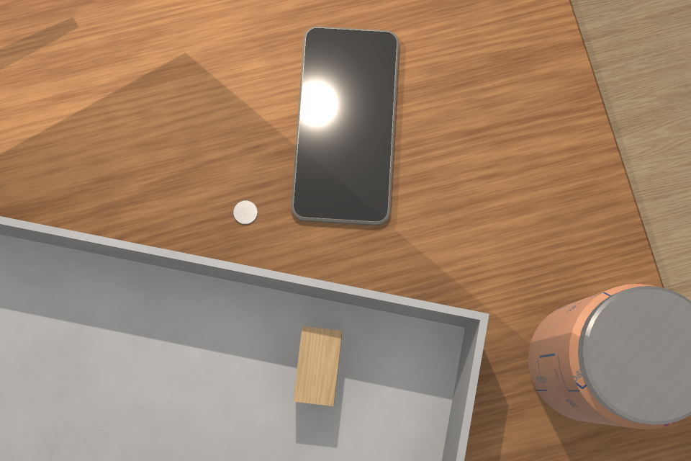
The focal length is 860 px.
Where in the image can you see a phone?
[345, 126]

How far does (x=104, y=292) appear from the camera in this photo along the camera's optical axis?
641 mm

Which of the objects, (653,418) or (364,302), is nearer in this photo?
(653,418)

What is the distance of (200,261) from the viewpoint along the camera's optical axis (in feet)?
1.877

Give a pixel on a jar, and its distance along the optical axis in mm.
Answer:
(617, 358), 495 mm

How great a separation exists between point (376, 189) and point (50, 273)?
0.251 metres

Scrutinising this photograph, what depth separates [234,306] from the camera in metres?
0.639

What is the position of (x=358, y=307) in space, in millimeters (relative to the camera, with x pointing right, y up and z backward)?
(9, -57, -639)

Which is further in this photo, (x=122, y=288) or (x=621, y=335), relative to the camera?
(x=122, y=288)

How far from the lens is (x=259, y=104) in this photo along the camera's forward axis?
67.0 centimetres

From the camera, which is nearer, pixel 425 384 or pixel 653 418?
pixel 653 418

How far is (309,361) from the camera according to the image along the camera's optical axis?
598 millimetres

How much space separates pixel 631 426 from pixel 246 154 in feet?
1.106

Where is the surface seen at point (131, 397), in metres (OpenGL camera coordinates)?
(-0.155, -0.121, -0.627)

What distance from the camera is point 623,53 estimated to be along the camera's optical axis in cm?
152.1

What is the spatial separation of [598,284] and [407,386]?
0.533 feet

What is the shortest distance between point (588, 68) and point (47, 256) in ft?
1.441

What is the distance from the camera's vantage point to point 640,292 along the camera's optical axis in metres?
0.502

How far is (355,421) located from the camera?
624mm
